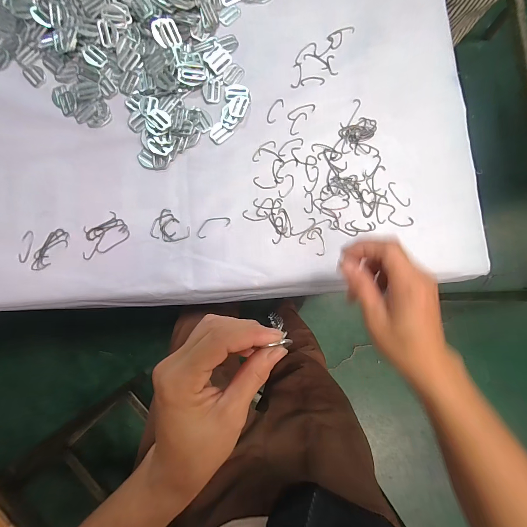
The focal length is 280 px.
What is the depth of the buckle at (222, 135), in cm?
37.7
